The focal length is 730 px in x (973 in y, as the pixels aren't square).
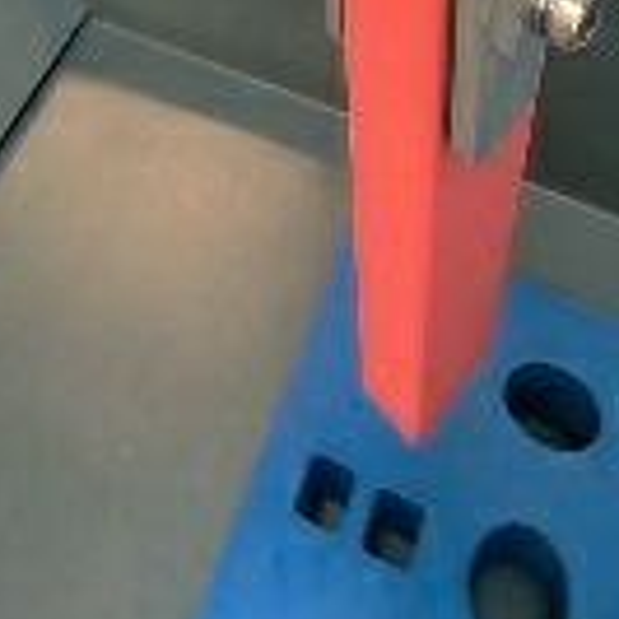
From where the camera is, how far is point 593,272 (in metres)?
0.410

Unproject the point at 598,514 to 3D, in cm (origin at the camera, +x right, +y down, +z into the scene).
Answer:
(12.5, 6.7, 31.2)

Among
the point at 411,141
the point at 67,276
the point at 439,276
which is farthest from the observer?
the point at 67,276

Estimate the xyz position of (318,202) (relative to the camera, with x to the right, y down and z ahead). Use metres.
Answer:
(0.006, -0.050, 0.450)

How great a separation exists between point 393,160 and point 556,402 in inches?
9.52

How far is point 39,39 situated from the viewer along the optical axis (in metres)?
0.509

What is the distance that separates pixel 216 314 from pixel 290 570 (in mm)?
142

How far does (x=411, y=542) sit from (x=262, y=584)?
7.6cm

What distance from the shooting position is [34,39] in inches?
19.96

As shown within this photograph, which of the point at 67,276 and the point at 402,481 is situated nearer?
the point at 402,481

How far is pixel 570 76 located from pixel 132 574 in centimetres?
30.3

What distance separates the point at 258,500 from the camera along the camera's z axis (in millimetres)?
333

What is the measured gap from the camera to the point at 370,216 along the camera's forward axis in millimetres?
169

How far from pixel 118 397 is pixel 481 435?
0.201 m

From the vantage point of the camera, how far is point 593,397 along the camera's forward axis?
332mm

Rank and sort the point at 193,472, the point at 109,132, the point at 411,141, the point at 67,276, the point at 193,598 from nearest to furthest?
the point at 411,141
the point at 193,598
the point at 193,472
the point at 67,276
the point at 109,132

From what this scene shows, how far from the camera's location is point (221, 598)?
320mm

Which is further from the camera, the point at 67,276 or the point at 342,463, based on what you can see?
the point at 67,276

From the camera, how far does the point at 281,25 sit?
46.0cm

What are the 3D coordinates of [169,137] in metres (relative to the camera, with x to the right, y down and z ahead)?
(-0.091, -0.085, 0.482)

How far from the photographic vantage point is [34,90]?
510mm

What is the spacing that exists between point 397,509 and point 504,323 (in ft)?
0.277

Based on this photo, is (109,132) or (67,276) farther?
(109,132)
